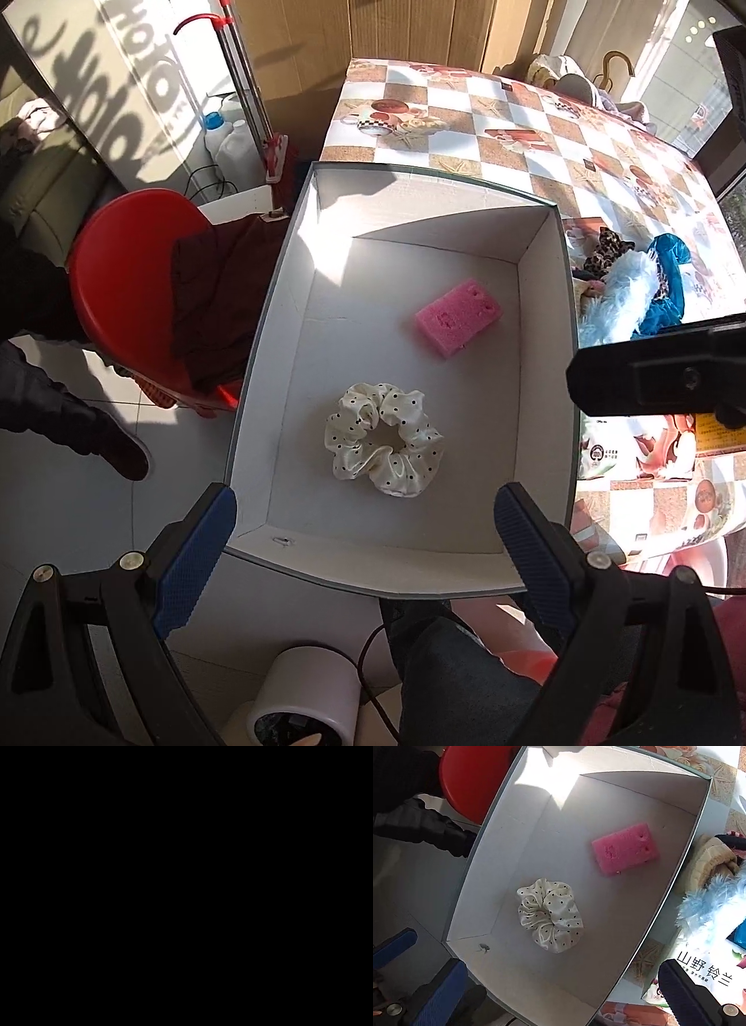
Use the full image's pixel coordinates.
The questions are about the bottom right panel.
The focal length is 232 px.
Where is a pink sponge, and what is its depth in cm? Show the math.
Position in the image: (625, 848)
Edge pixels: (617, 830), (631, 868)
Span in pixels = sqrt((631 - 617)^2 + (868 - 830)^2) = 40 px
Real span ≈ 4.6 cm
Distance from the camera = focal length * real span / span in pixels = 232 * 4.6 / 40 = 26.7 cm
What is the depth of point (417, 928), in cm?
136.5
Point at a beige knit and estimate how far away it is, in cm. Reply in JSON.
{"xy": [714, 862], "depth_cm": 17.7}
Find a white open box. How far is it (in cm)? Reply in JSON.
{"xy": [500, 847], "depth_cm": 28.2}
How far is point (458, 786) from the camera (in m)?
0.50
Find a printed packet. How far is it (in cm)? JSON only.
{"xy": [710, 976], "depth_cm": 17.4}
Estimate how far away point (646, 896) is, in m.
0.26
